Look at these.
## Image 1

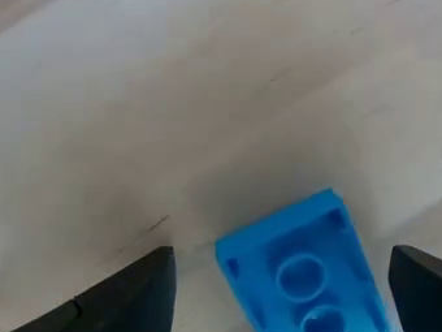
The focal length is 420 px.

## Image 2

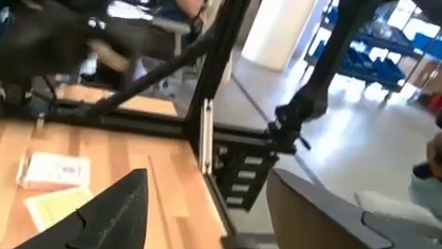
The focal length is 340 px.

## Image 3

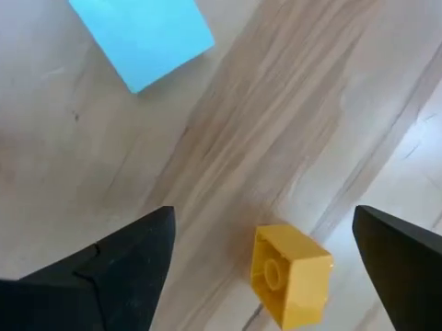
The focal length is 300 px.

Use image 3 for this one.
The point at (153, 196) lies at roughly 0.13 metres from the camera.
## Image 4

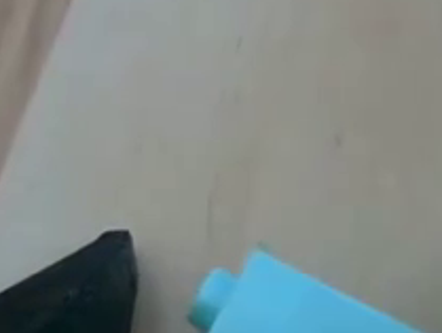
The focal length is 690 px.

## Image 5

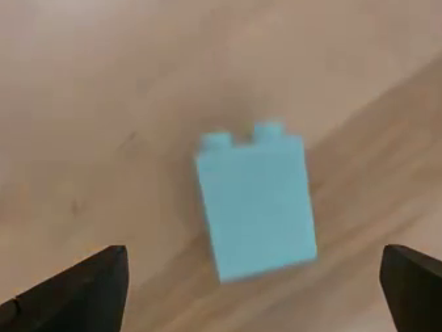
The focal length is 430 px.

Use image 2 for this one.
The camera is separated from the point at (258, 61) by 4.82 metres.
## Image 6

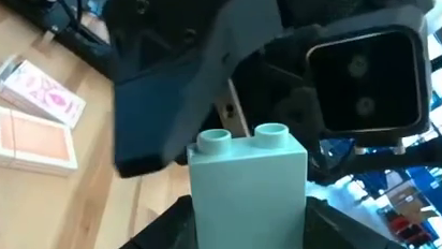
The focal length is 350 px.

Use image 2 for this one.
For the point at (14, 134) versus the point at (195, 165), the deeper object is the point at (195, 165).
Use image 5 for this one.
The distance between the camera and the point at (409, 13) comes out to 0.15 metres.
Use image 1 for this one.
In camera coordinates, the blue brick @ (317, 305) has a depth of 0.10 metres.
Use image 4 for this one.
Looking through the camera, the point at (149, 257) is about 0.10 metres away.
